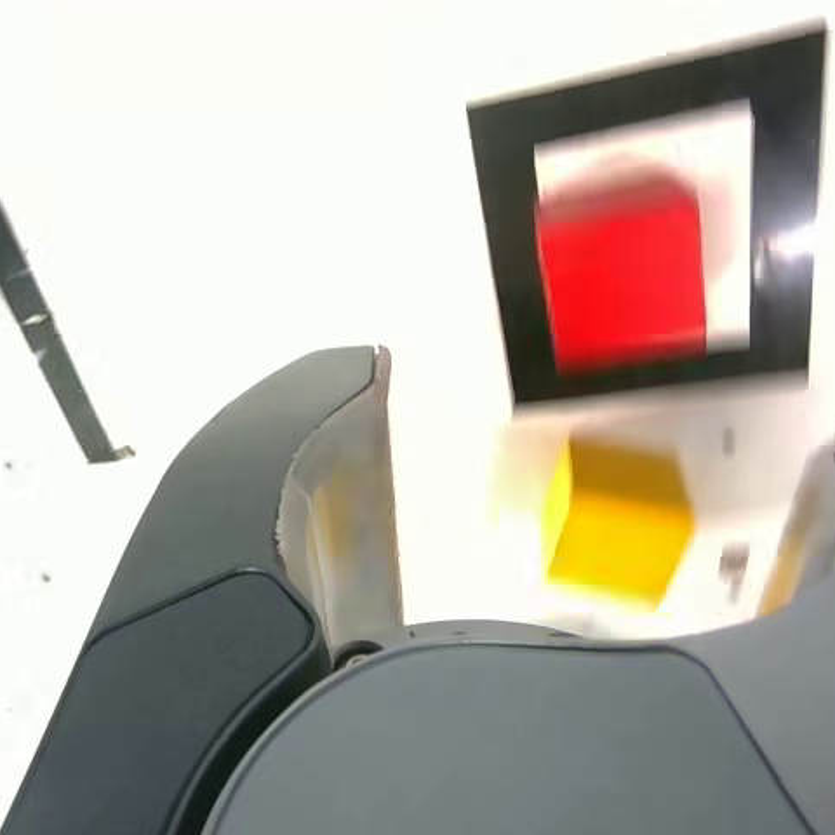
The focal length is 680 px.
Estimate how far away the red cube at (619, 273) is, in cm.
17.1
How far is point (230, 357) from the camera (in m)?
0.26
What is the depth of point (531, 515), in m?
0.27
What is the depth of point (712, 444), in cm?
24.3
